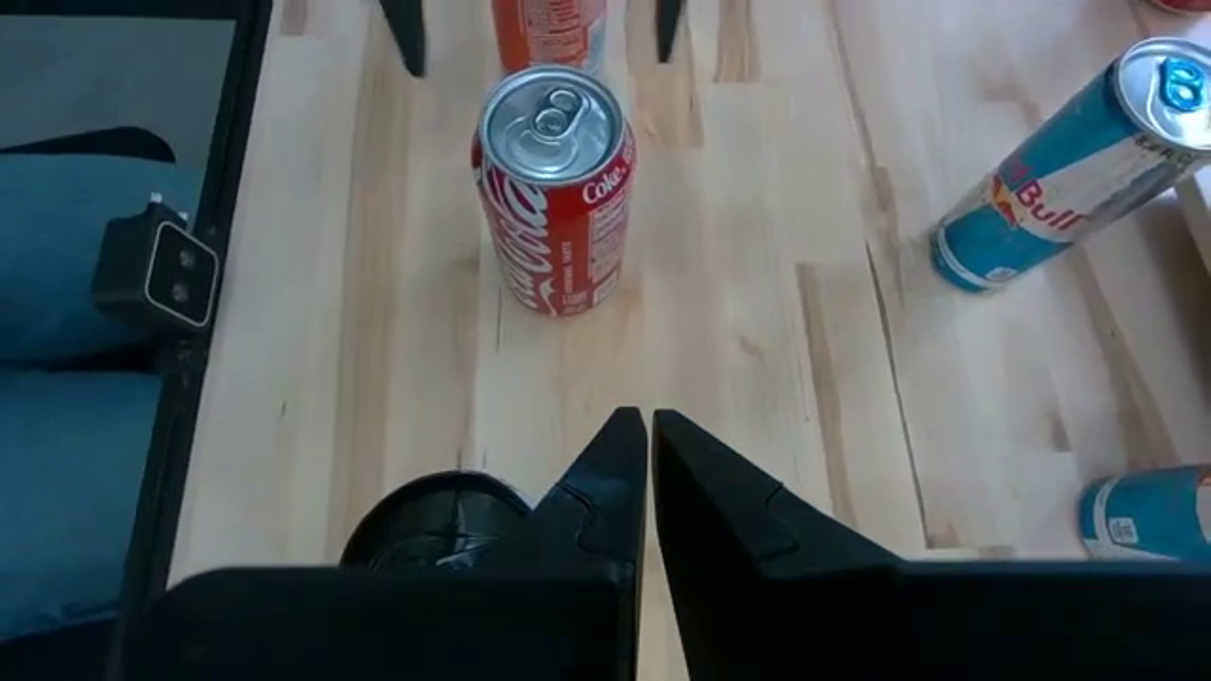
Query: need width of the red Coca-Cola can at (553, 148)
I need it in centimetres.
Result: 5.8 cm wide.
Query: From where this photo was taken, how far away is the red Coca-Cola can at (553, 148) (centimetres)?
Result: Roughly 22.5 cm.
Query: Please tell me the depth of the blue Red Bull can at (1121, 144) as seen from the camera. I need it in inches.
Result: It's about 9.1 in away.
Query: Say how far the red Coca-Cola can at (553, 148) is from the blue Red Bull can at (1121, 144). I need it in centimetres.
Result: It comes to 21.5 cm.
